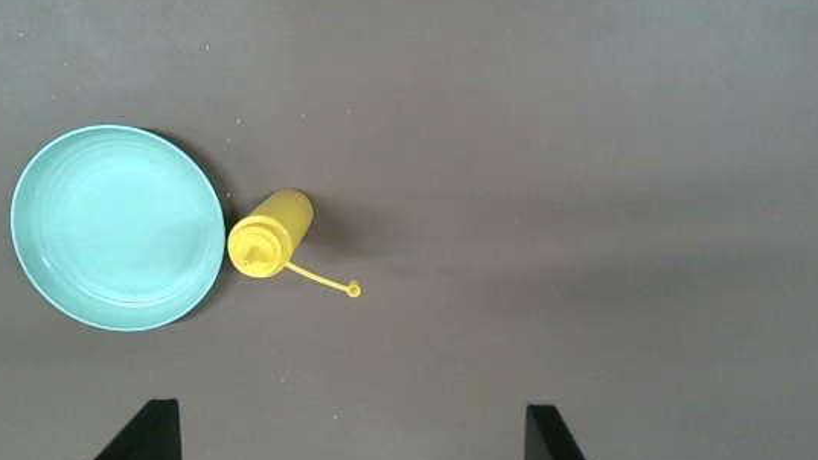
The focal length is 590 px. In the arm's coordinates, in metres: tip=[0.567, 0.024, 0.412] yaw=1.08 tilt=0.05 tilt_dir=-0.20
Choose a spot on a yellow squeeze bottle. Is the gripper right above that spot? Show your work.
Yellow squeeze bottle: at (262, 241)
Going straight down, the gripper lands at: (376, 196)
Error right in the picture ≈ -0.080 m
Error up in the picture ≈ -0.009 m
Picture right, in the arm's axes = (cos(yaw), sin(yaw)) = (cos(1.08), sin(1.08)) = (0.471, 0.882)
Picture up, in the arm's axes = (-sin(yaw), cos(yaw)) = (-0.882, 0.471)
Move = error right × picture right + error up × picture up = -0.080 × (0.471, 0.882) + (-0.009) × (-0.882, 0.471) = (-0.030, -0.075) m
Target = tip + move = (0.567, 0.024) + (-0.030, -0.075) = (0.537, -0.051) m
Length of the move = √((-0.030)² + (-0.075)²) = 0.081 m
Lined up (within 0.02 m)? 0.081 ≥ 0.02, so no
